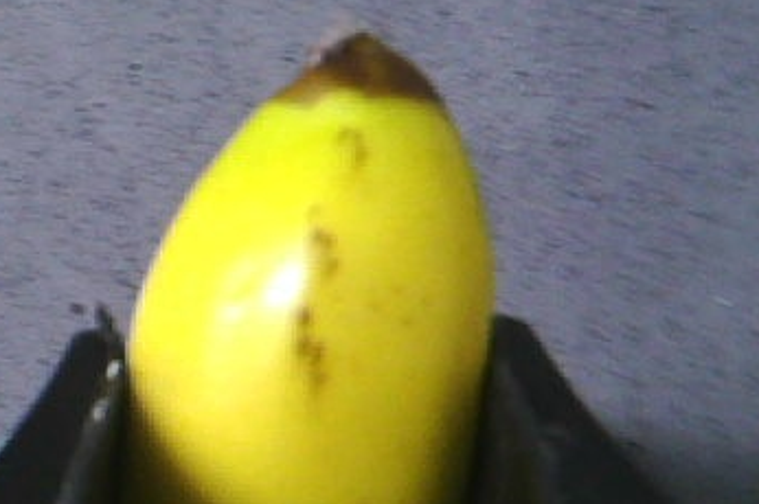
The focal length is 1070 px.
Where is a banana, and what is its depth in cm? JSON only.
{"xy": [310, 334], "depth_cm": 8.7}
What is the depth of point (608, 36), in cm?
40.7
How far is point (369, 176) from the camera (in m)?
0.094
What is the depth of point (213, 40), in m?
0.467
